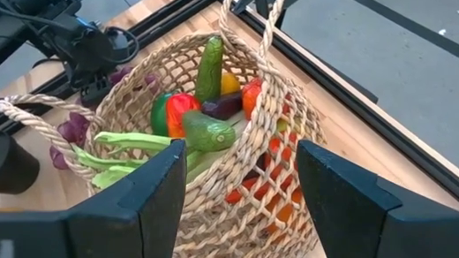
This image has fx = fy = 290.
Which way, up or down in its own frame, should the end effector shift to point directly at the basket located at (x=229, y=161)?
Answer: down
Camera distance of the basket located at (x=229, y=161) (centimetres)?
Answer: 27.2 cm
